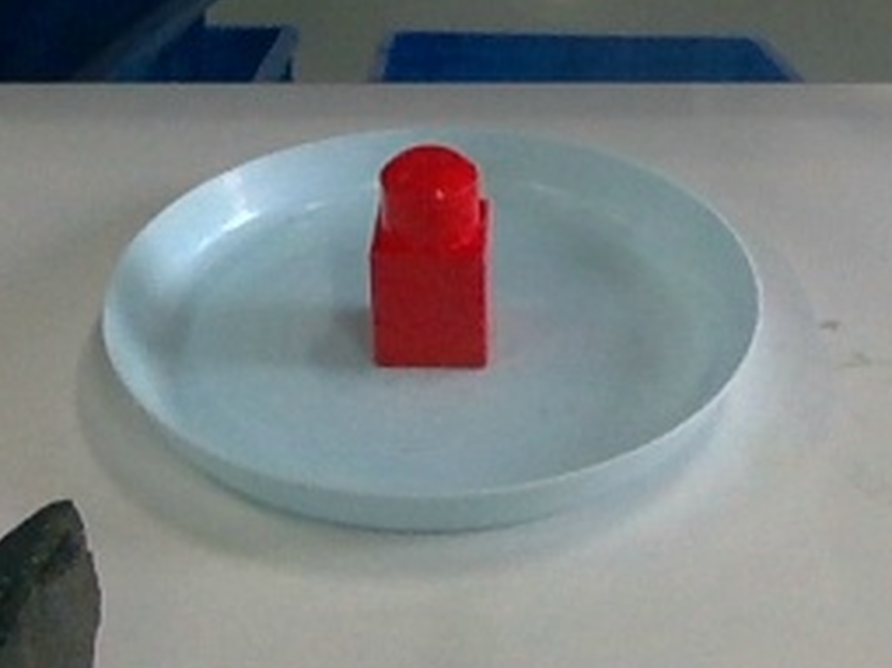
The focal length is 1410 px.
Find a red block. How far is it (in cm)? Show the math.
Location: (432, 260)
Endpoints: (432, 145), (432, 368)
Size in the image = 368 - 145 = 223 px
True size ≈ 6.3 cm
Distance = focal length × true size / size in the image = 1410 × 6.3 / 223 = 39.8 cm
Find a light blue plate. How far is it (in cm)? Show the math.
Location: (617, 386)
Endpoints: (103, 330), (757, 330)
Size in the image = 757 - 103 = 654 px
True size ≈ 18.0 cm
Distance = focal length × true size / size in the image = 1410 × 18.0 / 654 = 38.8 cm
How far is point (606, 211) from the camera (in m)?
0.451
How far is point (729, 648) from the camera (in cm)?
31.1
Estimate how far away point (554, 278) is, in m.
0.430
